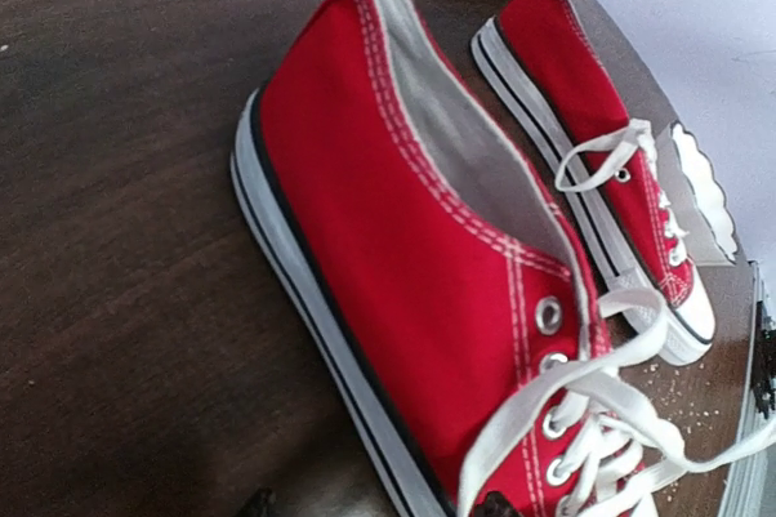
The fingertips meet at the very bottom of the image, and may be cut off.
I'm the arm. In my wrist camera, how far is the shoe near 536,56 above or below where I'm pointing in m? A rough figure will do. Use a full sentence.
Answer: In the gripper's frame, the shoe near 536,56 sits relative to its pointing line, up or down, at 0.12 m up.
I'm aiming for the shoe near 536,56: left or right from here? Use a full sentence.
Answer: To reach the shoe near 536,56, the hand has to go right.
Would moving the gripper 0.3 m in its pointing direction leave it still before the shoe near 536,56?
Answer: no
